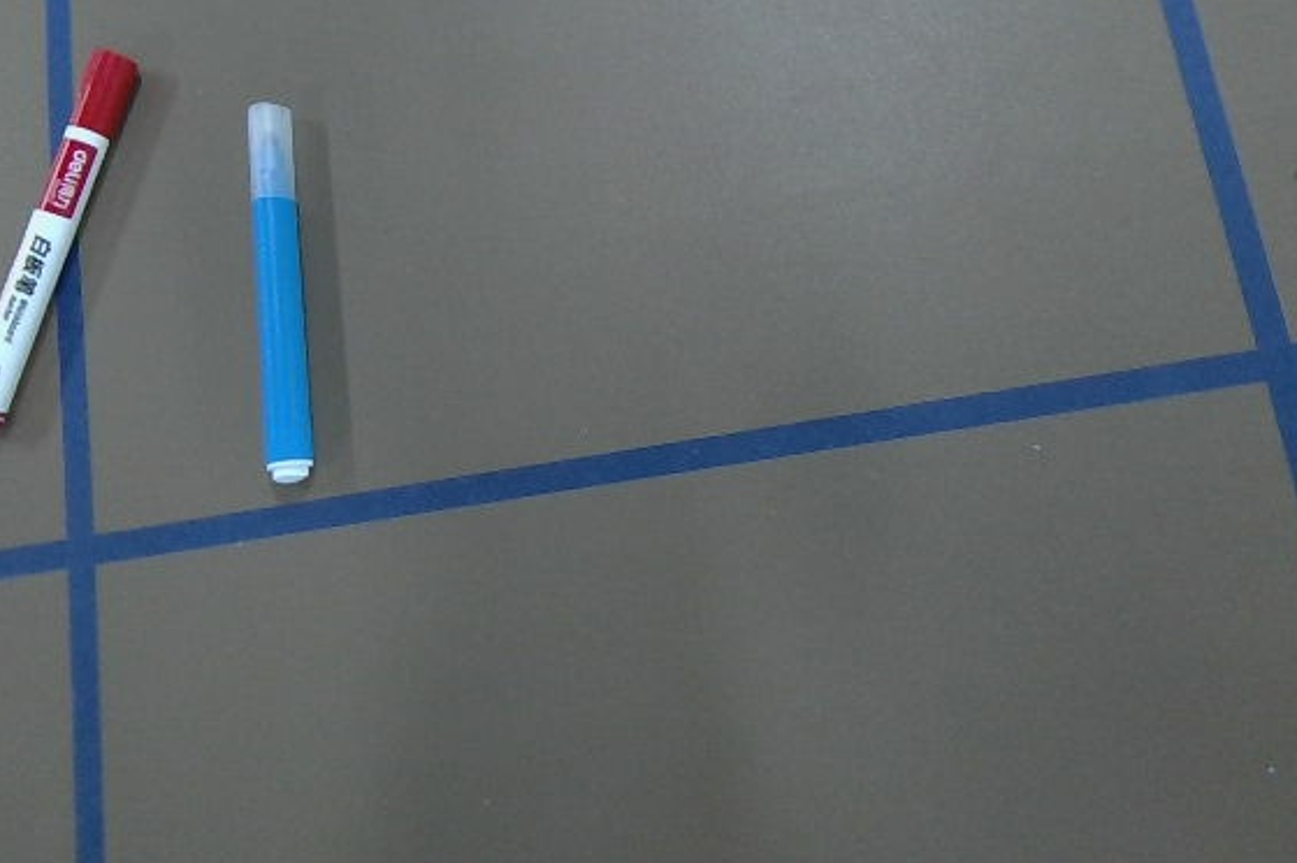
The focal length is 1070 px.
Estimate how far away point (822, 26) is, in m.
0.370
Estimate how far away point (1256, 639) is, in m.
0.312
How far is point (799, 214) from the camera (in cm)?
35.7
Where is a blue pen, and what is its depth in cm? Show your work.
Pixel: (272, 151)
Endpoints: (268, 102), (291, 482)
Size in pixels = √((291 - 268)² + (482 - 102)²) = 381 px
True size ≈ 13.5 cm
Depth = focal length × true size / size in pixels = 1070 × 13.5 / 381 = 37.9 cm
